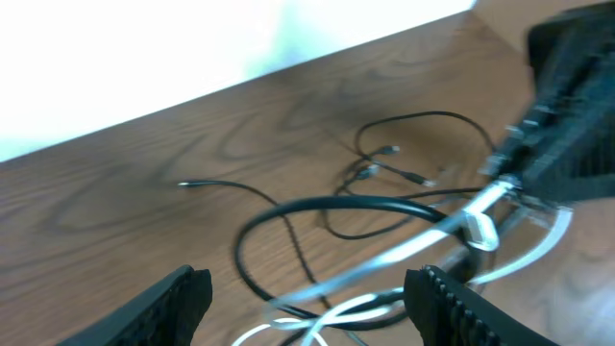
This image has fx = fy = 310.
Given the surface at (234,253) and the surface at (345,211), return the one closer to the camera. the surface at (234,253)
Distance of the surface at (74,281) from the lens in centimeters? A rough figure will do. Don't use digits. thirty-one centimetres
The surface at (326,234) or the surface at (590,60): which one is farther away from the camera? the surface at (326,234)
The surface at (15,99) and the surface at (494,314): which one is nearer to the camera? the surface at (494,314)
Estimate, in the real 3D scene, the distance from the surface at (590,60) to the surface at (494,314). Use centimeters. A rough figure will do. Don't use digits. ten centimetres
For the log: distance between the surface at (326,234) and the surface at (15,99) in centimeters? A rough figure will do. Don't use digits. thirty-seven centimetres
